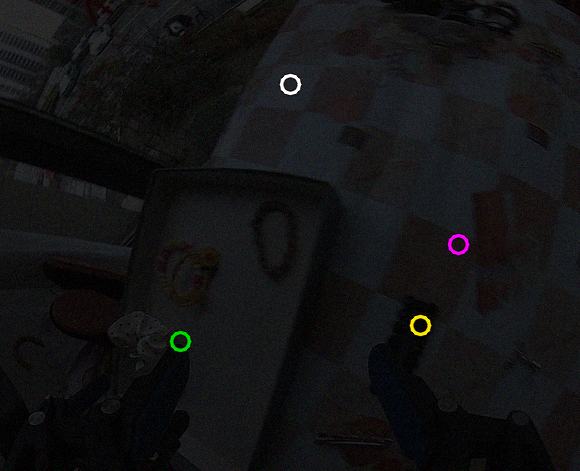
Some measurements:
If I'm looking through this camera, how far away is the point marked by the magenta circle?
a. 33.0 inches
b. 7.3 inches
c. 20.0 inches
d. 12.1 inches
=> b
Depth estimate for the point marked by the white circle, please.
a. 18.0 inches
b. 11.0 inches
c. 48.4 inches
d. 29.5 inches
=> b
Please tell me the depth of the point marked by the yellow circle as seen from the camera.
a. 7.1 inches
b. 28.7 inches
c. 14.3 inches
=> a
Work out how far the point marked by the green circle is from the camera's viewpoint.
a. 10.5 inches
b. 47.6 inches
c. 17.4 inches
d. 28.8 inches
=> a
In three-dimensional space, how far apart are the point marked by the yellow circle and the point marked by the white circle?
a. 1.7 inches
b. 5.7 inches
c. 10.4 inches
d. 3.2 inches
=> c
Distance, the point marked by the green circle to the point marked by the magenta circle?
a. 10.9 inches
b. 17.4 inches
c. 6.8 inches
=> a
